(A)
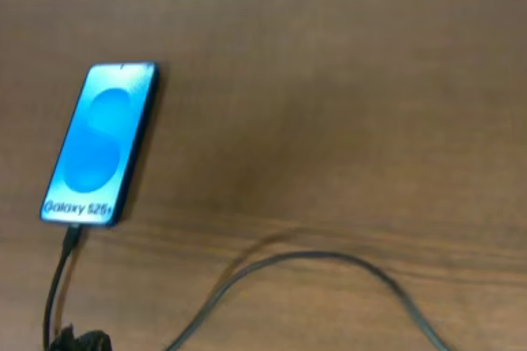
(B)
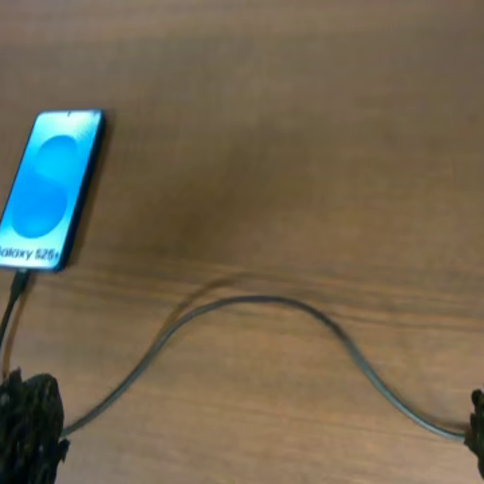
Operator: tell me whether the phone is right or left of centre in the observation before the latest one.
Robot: left
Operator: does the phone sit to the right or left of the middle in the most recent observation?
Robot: left
